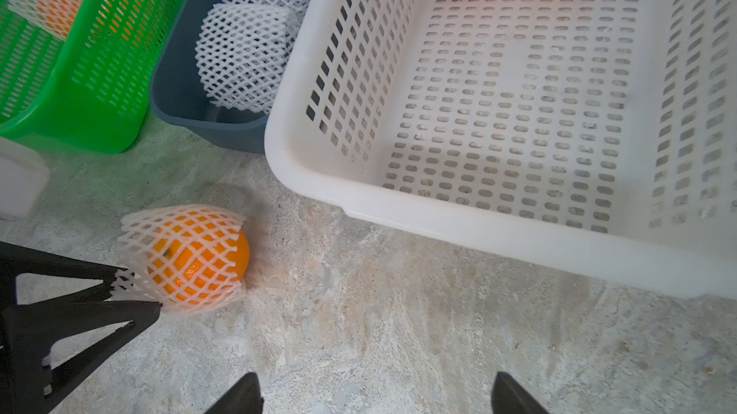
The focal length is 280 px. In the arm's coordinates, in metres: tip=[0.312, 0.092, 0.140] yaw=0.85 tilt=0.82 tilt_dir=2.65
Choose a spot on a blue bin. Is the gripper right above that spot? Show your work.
Blue bin: at (177, 89)
Where the gripper would land: (412, 352)
Gap right in the picture ≈ -0.217 m
Gap up in the picture ≈ 0.223 m
Picture right, in the arm's axes = (cos(yaw), sin(yaw)) = (cos(0.85), sin(0.85)) = (0.660, 0.751)
Picture up, in the arm's axes = (-sin(yaw), cos(yaw)) = (-0.751, 0.660)
Move = gap right × picture right + gap up × picture up = -0.217 × (0.660, 0.751) + 0.223 × (-0.751, 0.660) = (-0.311, -0.016) m
New position = tip + move = (0.312, 0.092) + (-0.311, -0.016) = (0.001, 0.076) m
Length of the move = √((-0.311)² + (-0.016)²) = 0.311 m
Lined up (within 0.02 m)? 0.311 ≥ 0.02, so no
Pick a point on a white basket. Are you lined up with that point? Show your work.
White basket: at (459, 225)
Where the gripper would land: (412, 352)
Gap right in the picture ≈ 0.034 m
Gap up in the picture ≈ 0.058 m
Picture right, in the arm's axes = (cos(yaw), sin(yaw)) = (cos(0.85), sin(0.85)) = (0.660, 0.751)
Picture up, in the arm's axes = (-sin(yaw), cos(yaw)) = (-0.751, 0.660)
Move = gap right × picture right + gap up × picture up = 0.034 × (0.660, 0.751) + 0.058 × (-0.751, 0.660) = (-0.021, 0.064) m
New position = tip + move = (0.312, 0.092) + (-0.021, 0.064) = (0.291, 0.156) m
Length of the move = √((-0.021)² + 0.064²) = 0.067 m
Lined up (within 0.02 m)? 0.067 ≥ 0.02, so no
